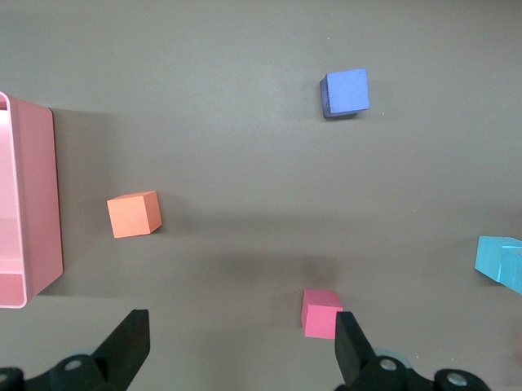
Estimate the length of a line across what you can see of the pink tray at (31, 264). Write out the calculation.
Real span ≈ 30.0 cm
Edges: (31, 103), (31, 297)
Apparent span = 297 − 103 = 194 px
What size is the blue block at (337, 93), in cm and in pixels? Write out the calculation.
Real span ≈ 6.8 cm
Edges: (321, 96), (367, 90)
Apparent span = √((367 − 321)² + (96 − 90)²) = 46 px
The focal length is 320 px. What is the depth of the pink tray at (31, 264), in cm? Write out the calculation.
Depth = focal length × real span ÷ apparent span = 320 × 30.0 ÷ 194 = 49.5 cm
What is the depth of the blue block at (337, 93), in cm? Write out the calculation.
Depth = focal length × real span ÷ apparent span = 320 × 6.8 ÷ 46 = 47.3 cm
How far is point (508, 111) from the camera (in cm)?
52.5
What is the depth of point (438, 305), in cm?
58.3
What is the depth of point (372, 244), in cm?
56.5
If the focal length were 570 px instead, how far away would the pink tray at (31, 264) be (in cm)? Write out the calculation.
Depth = focal length × real span ÷ apparent span = 570 × 30.0 ÷ 194 = 88.1 cm
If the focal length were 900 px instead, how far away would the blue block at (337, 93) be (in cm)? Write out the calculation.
Depth = focal length × real span ÷ apparent span = 900 × 6.8 ÷ 46 = 133.0 cm
